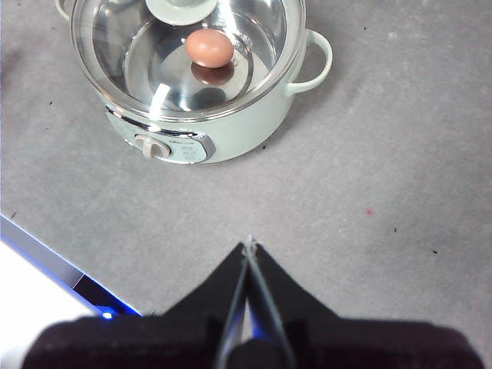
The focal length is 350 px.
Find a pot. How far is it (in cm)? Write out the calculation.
Location: (181, 111)
Opposite edges: (91, 81), (321, 81)
Size in the image = 321 - 91 = 230 px
Physical size ≈ 22.7 cm
Distance from the camera = focal length * physical size / size in the image = 350 * 22.7 / 230 = 34.5 cm
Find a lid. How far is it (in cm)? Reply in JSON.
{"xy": [134, 58], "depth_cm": 43.4}
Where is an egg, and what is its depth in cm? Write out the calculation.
Location: (209, 48)
Opposite edges: (185, 48), (233, 48)
Size in the image = 233 - 185 = 48 px
Physical size ≈ 5.2 cm
Distance from the camera = focal length * physical size / size in the image = 350 * 5.2 / 48 = 37.9 cm
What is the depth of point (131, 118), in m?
0.338
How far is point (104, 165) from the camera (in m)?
0.454
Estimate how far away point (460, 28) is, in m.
0.508
